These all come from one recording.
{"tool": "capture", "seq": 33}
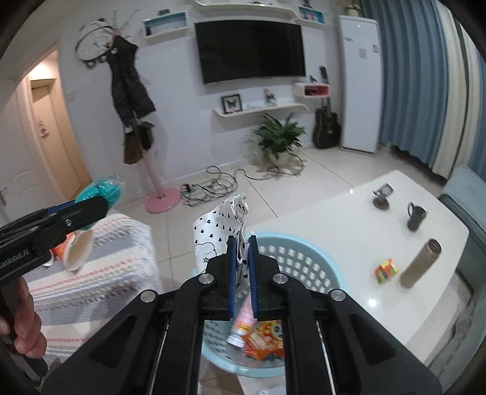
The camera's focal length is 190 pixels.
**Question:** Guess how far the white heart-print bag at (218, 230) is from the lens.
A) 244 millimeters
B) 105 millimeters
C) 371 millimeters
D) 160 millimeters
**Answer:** D

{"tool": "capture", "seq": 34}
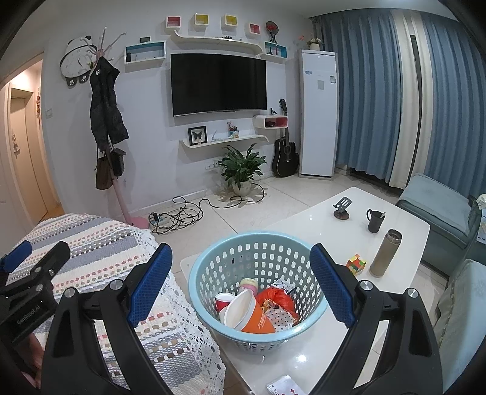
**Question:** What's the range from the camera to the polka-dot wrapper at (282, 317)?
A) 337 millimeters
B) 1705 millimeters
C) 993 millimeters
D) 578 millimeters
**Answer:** A

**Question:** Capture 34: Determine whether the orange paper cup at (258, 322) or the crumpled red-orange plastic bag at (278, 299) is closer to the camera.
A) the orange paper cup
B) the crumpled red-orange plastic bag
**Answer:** A

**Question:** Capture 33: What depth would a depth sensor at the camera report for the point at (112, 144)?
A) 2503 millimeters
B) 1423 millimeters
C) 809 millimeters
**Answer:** B

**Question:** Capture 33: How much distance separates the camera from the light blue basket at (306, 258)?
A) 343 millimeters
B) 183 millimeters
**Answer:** A

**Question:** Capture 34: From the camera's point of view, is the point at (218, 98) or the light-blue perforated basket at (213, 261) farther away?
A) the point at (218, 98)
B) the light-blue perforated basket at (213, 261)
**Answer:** A

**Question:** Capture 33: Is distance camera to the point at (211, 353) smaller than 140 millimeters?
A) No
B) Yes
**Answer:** A

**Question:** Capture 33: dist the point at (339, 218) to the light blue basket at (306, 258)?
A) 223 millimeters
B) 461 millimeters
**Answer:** B

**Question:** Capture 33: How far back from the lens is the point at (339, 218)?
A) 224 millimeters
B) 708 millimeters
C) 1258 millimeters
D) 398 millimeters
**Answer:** B

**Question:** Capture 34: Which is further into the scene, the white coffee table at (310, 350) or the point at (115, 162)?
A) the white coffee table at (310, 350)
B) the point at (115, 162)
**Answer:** B

